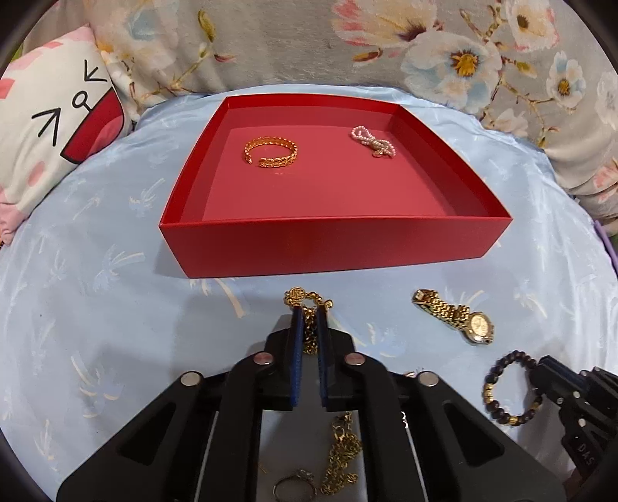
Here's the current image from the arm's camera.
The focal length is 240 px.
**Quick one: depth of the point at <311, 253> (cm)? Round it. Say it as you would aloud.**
thirteen centimetres

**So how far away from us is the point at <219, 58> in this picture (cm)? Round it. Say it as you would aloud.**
thirty centimetres

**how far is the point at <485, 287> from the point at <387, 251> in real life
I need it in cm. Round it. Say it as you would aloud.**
ten centimetres

